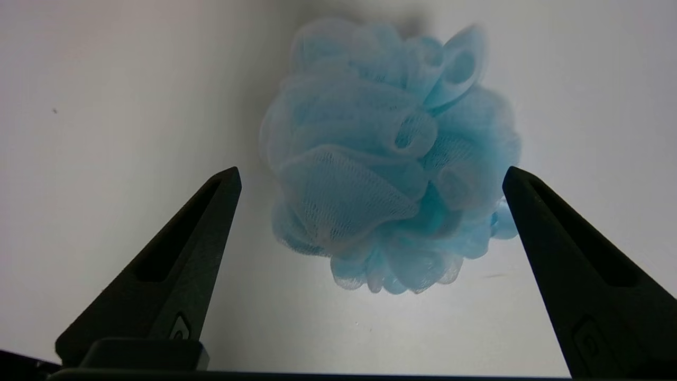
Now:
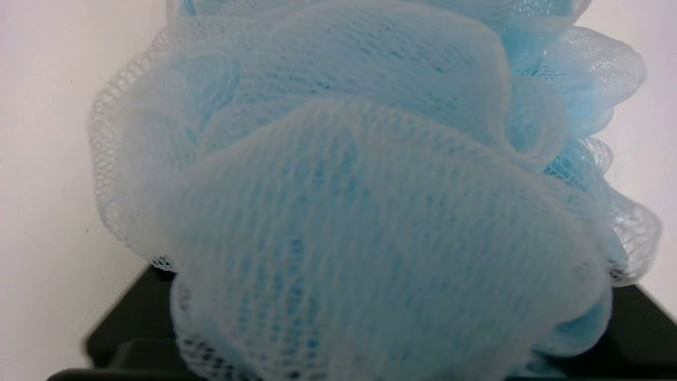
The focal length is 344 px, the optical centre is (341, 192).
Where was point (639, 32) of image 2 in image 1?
[524, 46]
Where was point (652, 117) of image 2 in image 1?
[541, 94]
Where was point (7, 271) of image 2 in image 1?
[142, 208]
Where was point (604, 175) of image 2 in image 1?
[516, 129]
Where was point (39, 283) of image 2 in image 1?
[161, 216]
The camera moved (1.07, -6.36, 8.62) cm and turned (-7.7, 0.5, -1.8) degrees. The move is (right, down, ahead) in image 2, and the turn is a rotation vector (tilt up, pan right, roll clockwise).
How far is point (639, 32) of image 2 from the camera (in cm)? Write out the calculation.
Match in image 1: (524, 46)
Lens distortion: small
With the camera's turn undone = (524, 46) rotated by (7.7, -0.5, 1.8) degrees = (538, -5)
Shift in x = 538 - 639 = -101 px
Pixels from centre = 538 - 341 = 197 px
Depth = (focal length × move right - pixels from centre × move ahead) / shift = (344 × 1.07 - 197 × 8.62) / (-101) = (368.08 - 1698.14) / (-101) = -1330.06 / (-101) = 13.2 cm
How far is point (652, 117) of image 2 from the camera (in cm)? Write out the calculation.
Match in image 1: (541, 94)
Lens distortion: small
With the camera's turn undone = (541, 94) rotated by (7.7, -0.5, 1.8) degrees = (550, 49)
Shift in x = 550 - 652 = -102 px
Pixels from centre = 550 - 341 = 209 px
Depth = (focal length × move right - pixels from centre × move ahead) / shift = (344 × 1.07 - 209 × 8.62) / (-102) = (368.08 - 1801.58) / (-102) = -1433.5 / (-102) = 14.1 cm
